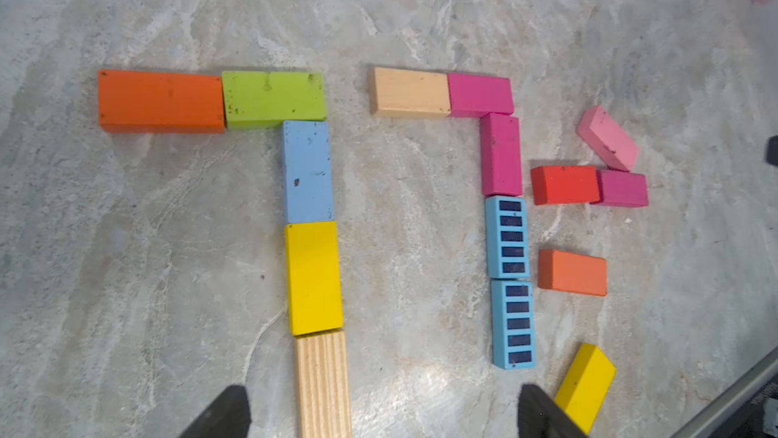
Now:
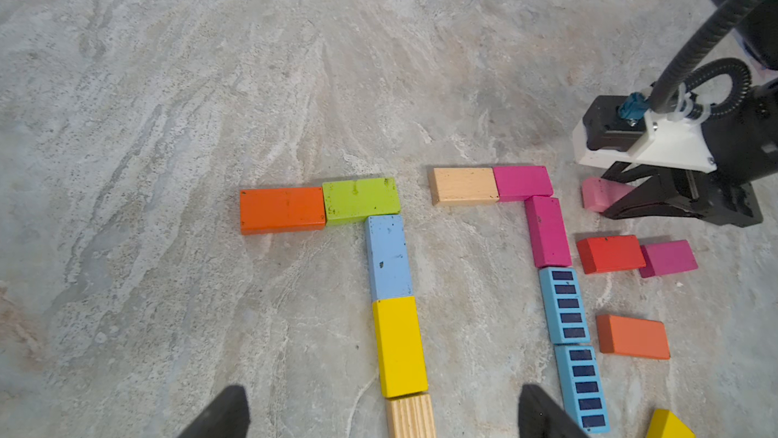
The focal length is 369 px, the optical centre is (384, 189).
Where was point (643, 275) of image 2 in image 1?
[594, 209]
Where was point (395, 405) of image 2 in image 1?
[301, 343]
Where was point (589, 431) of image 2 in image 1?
[514, 367]
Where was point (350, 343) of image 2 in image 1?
[253, 272]
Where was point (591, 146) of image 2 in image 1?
moved
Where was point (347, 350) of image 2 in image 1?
[249, 280]
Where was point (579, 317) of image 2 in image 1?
[521, 251]
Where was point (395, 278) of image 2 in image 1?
[312, 200]
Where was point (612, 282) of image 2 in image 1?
[561, 214]
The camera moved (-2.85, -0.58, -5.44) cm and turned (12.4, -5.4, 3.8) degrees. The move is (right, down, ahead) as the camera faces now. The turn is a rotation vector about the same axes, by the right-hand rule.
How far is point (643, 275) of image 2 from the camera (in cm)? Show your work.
Same point in image 1: (594, 209)
Lens distortion: small
With the camera's turn undone = (594, 209) rotated by (-12.4, 5.4, -3.8) degrees = (655, 278)
Parallax in x = 655 - 643 = 12 px
Pixels from centre = 655 - 384 = 271 px
Depth = (focal length × move right - pixels from centre × move ahead) / parallax = (369 × (-2.85) - 271 × (-5.44)) / 12 = (-1051.65 - (-1474.24)) / 12 = 422.59 / 12 = 35.2 cm
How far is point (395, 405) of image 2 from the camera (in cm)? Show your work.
Same point in image 1: (301, 343)
Lens distortion: small, but non-square pixels can throw off triangulation
Depth by eye ≈ 24.7 cm
